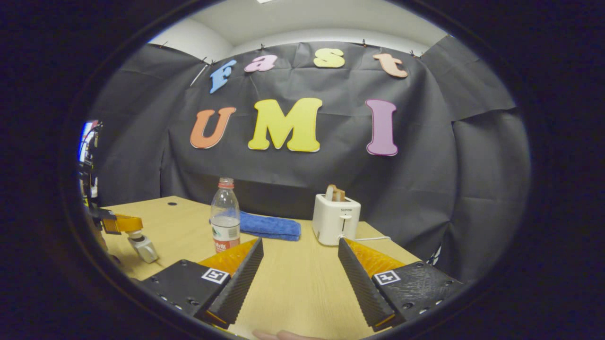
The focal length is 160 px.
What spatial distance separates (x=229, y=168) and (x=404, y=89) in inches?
41.53

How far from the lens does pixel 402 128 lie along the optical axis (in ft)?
1.84

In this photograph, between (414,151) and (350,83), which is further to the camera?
(350,83)

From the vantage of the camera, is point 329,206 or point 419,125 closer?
point 329,206

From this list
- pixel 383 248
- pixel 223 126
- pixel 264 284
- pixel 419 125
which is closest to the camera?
pixel 264 284

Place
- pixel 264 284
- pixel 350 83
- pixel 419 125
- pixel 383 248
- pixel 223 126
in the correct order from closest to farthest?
1. pixel 264 284
2. pixel 383 248
3. pixel 419 125
4. pixel 350 83
5. pixel 223 126

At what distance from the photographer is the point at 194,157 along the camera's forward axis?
2.496ft

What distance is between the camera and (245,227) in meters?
0.46

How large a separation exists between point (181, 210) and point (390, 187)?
1.01m

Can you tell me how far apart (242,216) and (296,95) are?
0.71m

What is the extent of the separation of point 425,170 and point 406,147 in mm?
155

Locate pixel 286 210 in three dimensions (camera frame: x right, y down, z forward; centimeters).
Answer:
(-8.6, 20.6, 70.9)

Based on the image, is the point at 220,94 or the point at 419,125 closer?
the point at 419,125

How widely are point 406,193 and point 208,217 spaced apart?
896mm

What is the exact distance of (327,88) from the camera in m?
0.67

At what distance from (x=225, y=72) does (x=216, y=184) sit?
1023 millimetres

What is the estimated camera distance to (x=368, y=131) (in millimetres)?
599

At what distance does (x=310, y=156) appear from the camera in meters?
0.67

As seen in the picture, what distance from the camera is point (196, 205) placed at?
26.82 inches

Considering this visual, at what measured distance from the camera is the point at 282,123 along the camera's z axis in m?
0.70

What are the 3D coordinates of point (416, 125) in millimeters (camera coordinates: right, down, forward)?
(537, -261, 540)

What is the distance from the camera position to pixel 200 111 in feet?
2.65

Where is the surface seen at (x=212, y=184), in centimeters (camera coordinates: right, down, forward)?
(-51.7, 7.3, 74.2)
